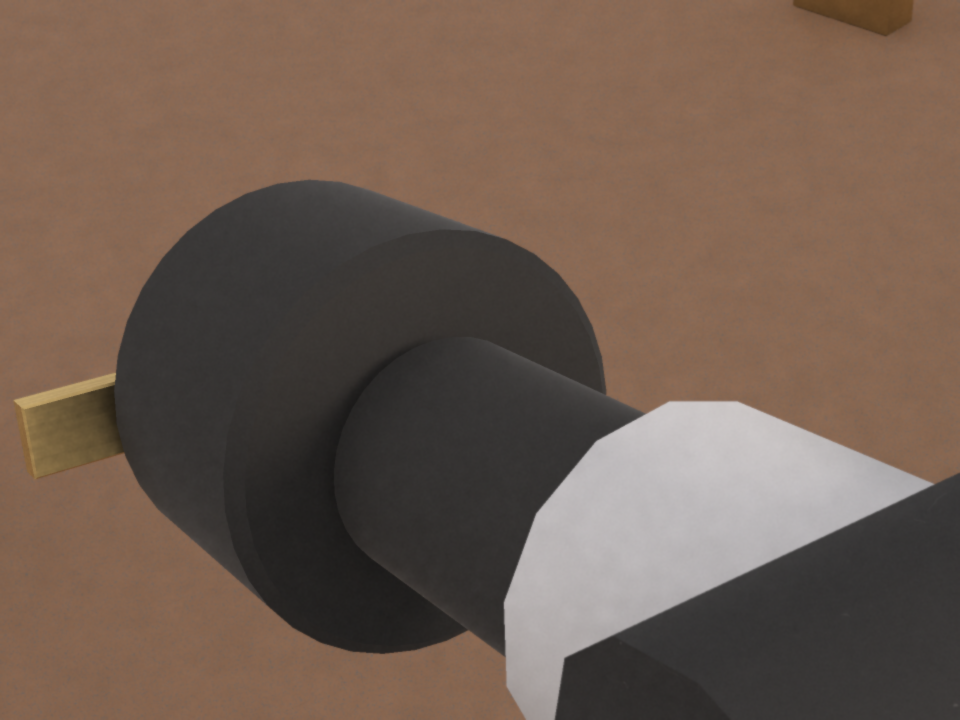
Q: In terms of depth, which comes first from the camera: the spot at pixel 496,229 or the spot at pixel 726,500?
A: the spot at pixel 726,500 B: the spot at pixel 496,229
A: A
Q: how far the spot at pixel 726,500 from the spot at pixel 436,416
A: 0.6 in B: 1.7 in C: 2.9 in D: 1.0 in
A: C
Q: Which is the far one, the spot at pixel 645,269 or the spot at pixel 436,416?
A: the spot at pixel 645,269 B: the spot at pixel 436,416
A: A
Q: Depth estimate for the spot at pixel 220,5, please.
A: 224.6 in B: 130.2 in
A: B
Q: i need the depth for the spot at pixel 911,701
A: 4.1 in B: 6.3 in
A: B
Q: how far is it the spot at pixel 911,701 to the spot at pixel 379,460
A: 5.4 in B: 11.5 in
A: A
